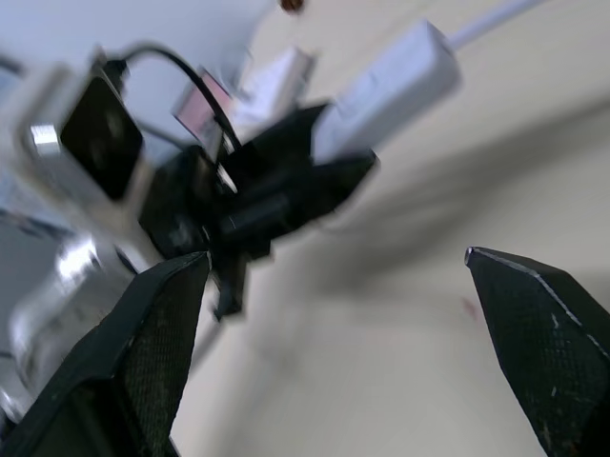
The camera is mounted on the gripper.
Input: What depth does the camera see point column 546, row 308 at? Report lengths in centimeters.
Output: Roughly 6.9cm from the viewpoint.
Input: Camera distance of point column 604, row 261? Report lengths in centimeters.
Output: Around 12.2cm.
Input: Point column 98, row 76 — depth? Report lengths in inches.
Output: Looks like 5.6in.
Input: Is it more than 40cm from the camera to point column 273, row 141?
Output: No.
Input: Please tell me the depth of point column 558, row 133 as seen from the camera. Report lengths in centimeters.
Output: Estimated at 15.3cm.
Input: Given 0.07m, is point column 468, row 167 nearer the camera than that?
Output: No.
